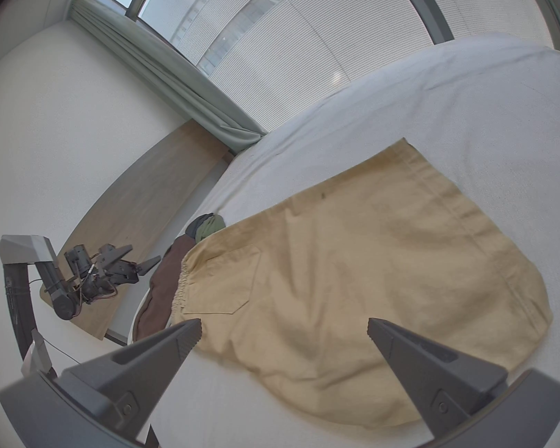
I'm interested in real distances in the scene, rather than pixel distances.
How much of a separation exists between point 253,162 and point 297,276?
670 mm

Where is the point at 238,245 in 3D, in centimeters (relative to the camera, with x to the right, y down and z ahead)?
(-7.6, 3.8, 31.8)

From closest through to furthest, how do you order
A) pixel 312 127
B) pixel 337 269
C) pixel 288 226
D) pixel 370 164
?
pixel 337 269 < pixel 370 164 < pixel 288 226 < pixel 312 127

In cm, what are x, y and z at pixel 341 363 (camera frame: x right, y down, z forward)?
(4.8, 10.9, 11.3)

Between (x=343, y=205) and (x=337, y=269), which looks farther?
(x=343, y=205)

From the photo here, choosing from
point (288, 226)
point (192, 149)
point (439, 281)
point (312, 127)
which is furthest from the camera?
point (192, 149)

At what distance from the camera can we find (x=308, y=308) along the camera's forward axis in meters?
0.162

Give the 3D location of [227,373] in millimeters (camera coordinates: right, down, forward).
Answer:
(-68, 187, 178)

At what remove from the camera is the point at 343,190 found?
0.229 metres

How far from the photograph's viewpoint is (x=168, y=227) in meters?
0.937

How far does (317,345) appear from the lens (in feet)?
0.438

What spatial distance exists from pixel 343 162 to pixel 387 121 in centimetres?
13.1

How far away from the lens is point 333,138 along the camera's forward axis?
399 millimetres

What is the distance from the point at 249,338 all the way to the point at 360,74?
1.290 meters

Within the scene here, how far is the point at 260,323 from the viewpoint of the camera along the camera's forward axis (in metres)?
0.179

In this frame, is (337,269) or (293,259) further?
(293,259)

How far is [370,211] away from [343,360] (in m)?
0.149

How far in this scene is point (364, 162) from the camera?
0.215 metres

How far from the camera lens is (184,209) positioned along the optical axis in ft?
3.374

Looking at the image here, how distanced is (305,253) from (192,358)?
261 millimetres

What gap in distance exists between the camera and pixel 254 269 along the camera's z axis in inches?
10.42

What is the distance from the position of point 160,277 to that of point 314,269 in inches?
19.97

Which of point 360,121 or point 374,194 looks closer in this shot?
point 374,194
